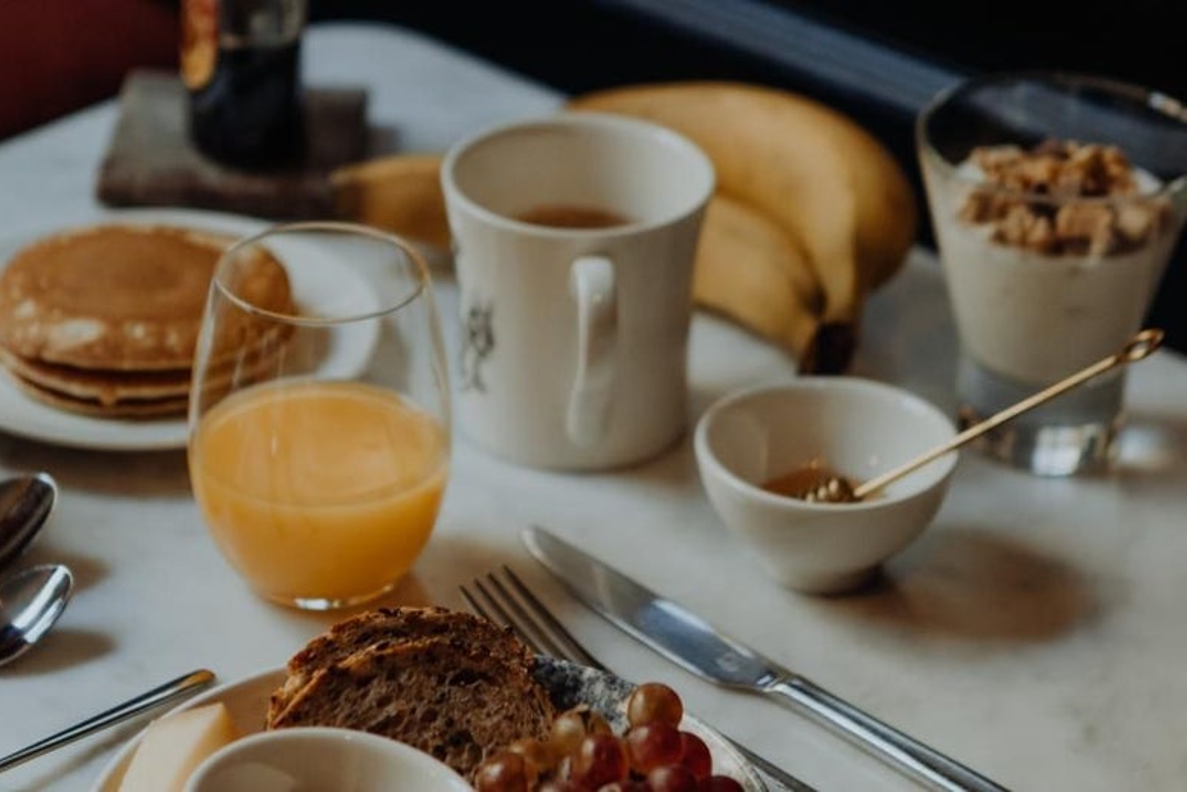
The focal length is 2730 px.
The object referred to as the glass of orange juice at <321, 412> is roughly 107 millimetres long.
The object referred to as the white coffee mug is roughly 107 millimetres long.
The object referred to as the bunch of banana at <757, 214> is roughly 195 millimetres long.
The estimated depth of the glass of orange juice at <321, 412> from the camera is 748 millimetres.
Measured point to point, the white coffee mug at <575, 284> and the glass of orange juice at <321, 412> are 94 millimetres apart.
